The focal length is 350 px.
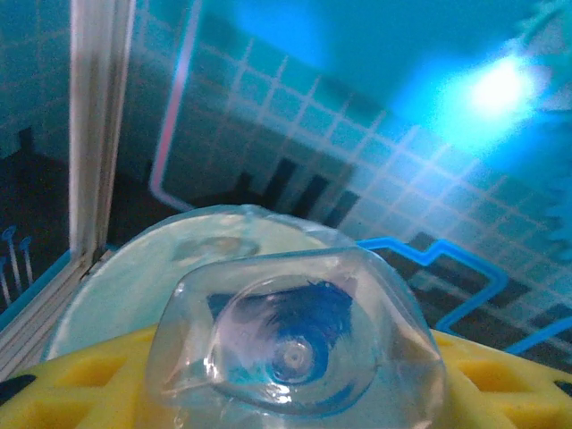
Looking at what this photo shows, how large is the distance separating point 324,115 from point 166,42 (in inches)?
7.11

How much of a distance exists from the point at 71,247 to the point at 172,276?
0.342m

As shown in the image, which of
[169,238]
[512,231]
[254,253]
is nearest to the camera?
[169,238]

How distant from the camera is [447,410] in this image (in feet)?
0.204

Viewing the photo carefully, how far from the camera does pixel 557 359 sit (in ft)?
1.698

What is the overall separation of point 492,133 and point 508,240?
14.6 cm

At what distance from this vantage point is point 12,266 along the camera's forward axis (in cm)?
42.3

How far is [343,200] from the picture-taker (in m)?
0.432

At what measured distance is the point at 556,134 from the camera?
333 mm

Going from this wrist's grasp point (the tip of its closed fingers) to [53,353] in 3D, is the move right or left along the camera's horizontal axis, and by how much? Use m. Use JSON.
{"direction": "left", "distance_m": 0.123}

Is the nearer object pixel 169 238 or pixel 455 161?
pixel 169 238

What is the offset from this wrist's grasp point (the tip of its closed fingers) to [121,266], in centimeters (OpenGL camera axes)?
(-11.1, -0.1, -13.8)

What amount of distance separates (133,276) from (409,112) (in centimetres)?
29.5

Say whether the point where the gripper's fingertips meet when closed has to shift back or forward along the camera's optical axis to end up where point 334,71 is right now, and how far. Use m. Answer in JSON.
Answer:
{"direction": "forward", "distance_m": 0.248}

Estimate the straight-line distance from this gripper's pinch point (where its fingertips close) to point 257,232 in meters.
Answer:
0.224

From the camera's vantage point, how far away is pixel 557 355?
0.512 m

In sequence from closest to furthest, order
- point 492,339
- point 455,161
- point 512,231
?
point 455,161 → point 512,231 → point 492,339

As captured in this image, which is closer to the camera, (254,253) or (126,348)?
(126,348)

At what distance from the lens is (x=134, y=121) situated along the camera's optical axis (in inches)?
16.62

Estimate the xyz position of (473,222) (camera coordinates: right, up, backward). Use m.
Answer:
(0.222, -0.010, -0.410)

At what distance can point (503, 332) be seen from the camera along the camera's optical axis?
0.507 meters

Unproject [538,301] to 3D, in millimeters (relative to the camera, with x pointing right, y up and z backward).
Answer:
(337, -117, -460)

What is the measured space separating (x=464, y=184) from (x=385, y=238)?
0.116 metres

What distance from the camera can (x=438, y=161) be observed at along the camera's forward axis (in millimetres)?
375

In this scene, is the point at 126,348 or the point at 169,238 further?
the point at 169,238

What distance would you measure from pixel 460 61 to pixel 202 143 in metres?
0.288

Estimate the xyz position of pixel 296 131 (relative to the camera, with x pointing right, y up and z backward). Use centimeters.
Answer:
(1.2, 9.2, -38.9)
